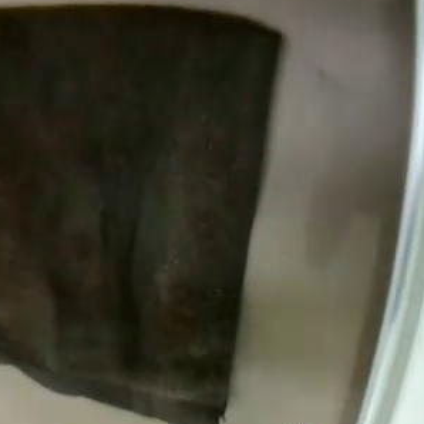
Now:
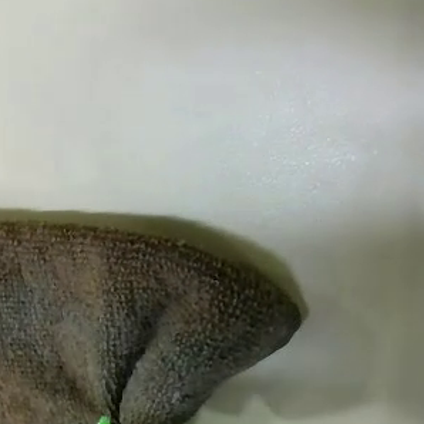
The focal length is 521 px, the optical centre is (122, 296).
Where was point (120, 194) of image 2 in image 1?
[89, 0]
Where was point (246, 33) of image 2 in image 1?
out of view
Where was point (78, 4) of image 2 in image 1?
out of view
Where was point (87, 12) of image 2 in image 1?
out of view
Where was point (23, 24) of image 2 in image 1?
out of view
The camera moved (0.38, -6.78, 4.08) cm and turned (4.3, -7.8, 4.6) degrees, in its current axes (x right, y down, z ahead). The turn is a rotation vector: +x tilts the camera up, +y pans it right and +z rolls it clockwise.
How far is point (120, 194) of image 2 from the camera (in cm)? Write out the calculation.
Same point in image 1: (89, 0)
Lens distortion: too large to triangulate
Estimated depth ≈ 13.7 cm
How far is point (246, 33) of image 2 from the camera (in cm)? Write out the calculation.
Same point in image 1: out of view, so can't triangulate
Estimated depth ≈ 10.5 cm
